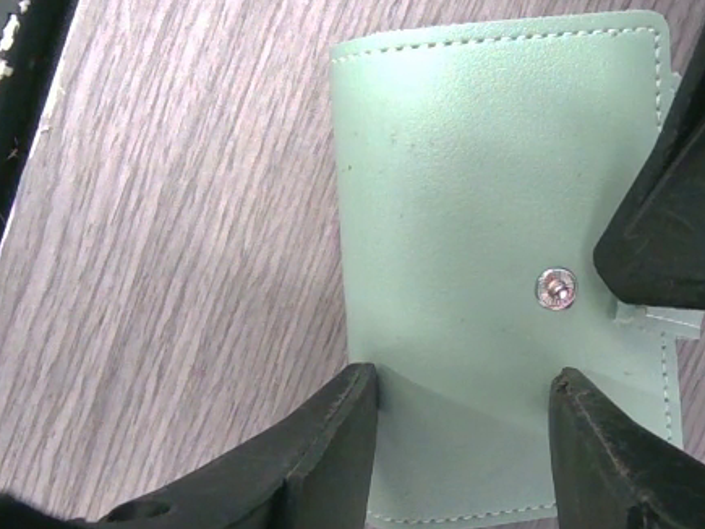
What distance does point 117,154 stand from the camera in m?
0.166

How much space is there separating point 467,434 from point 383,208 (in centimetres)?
5.1

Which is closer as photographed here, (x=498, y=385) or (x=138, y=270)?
(x=498, y=385)

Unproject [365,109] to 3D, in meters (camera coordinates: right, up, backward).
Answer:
(0.003, 0.031, -0.142)

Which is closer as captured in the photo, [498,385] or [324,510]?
[324,510]

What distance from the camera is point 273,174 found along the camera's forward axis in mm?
165

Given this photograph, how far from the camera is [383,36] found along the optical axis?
0.141 m

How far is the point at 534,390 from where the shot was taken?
0.471 feet

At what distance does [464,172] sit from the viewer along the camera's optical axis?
0.457 feet

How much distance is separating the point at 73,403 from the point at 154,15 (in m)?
0.090

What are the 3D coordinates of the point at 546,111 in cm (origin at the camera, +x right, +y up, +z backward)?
(3.8, 3.0, -13.5)

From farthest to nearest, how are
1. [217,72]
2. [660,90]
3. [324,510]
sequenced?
[217,72], [660,90], [324,510]

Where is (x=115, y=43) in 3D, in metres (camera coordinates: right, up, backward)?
(-0.050, 0.047, -0.163)

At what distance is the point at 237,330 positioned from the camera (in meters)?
0.171

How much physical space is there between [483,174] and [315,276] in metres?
0.050

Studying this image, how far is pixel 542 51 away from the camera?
0.440ft

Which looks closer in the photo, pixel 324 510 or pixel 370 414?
pixel 324 510

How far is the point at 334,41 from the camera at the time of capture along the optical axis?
16.0cm

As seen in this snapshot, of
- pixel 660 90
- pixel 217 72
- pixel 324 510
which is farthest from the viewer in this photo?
pixel 217 72

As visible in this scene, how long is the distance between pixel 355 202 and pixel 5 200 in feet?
0.265

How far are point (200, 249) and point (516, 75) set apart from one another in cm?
8.1

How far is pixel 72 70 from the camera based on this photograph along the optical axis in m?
0.164

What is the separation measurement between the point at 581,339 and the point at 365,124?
6.2 centimetres
